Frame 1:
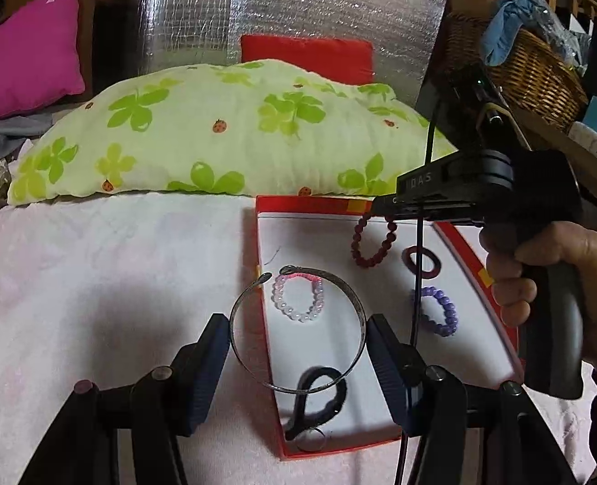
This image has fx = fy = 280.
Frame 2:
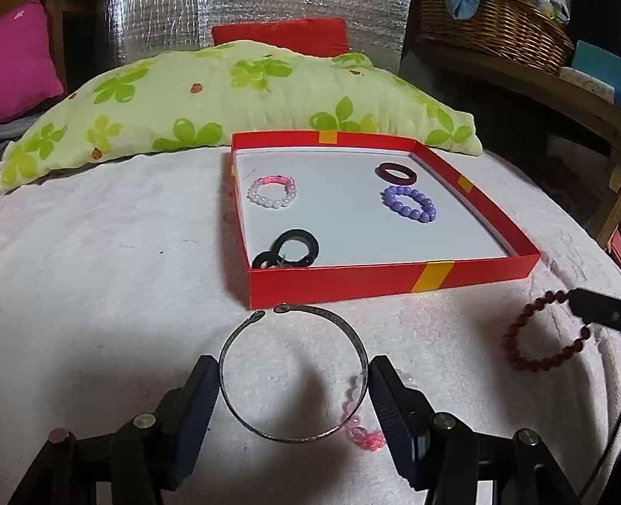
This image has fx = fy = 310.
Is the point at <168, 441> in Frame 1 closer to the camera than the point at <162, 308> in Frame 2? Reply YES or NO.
YES

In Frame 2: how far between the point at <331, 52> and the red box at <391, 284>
about 0.898 m

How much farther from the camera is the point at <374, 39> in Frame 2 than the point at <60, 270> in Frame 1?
0.627 m

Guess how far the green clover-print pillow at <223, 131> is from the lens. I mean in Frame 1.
about 0.334 m

